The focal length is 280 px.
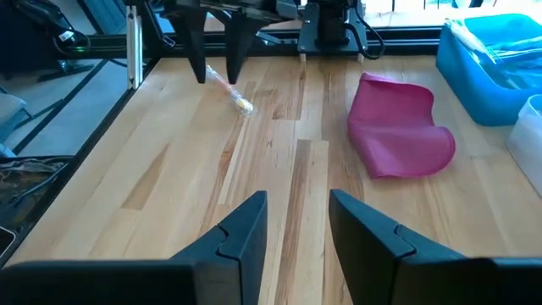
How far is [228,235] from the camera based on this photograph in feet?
0.221

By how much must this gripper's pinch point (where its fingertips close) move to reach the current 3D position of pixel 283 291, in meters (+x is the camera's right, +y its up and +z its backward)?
(-0.004, -0.116, -0.155)

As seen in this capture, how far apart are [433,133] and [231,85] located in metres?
0.330

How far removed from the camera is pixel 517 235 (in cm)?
27.7

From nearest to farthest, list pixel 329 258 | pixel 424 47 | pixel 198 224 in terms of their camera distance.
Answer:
pixel 329 258 < pixel 198 224 < pixel 424 47

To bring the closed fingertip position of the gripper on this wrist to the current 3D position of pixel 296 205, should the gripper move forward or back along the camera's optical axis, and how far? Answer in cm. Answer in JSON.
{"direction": "forward", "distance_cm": 21.5}

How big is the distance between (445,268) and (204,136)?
396mm

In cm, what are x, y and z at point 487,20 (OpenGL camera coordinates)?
(34.0, 21.2, -44.0)

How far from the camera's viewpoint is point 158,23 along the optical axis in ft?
1.769

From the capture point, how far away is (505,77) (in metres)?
0.387

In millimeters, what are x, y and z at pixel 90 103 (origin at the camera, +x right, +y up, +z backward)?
(-1296, 336, -1893)

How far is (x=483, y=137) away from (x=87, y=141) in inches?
22.67

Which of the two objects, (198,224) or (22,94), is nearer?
(198,224)

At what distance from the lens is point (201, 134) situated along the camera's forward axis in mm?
419

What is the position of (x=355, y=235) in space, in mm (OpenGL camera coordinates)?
(23, -24, -79)

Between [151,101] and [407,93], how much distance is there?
419 mm

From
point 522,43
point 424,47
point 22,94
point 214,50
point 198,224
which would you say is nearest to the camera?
point 198,224

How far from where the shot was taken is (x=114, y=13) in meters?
2.469

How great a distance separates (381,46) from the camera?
49.9 centimetres

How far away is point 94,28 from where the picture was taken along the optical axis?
2.367 metres

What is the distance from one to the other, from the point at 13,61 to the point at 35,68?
0.151 metres

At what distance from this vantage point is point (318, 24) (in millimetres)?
509

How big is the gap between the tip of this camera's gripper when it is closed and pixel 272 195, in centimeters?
23.1

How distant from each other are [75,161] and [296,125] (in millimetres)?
332

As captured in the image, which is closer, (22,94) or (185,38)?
(185,38)

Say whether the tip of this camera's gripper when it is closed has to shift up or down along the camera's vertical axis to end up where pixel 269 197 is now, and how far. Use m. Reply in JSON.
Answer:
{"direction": "down", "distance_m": 0.037}
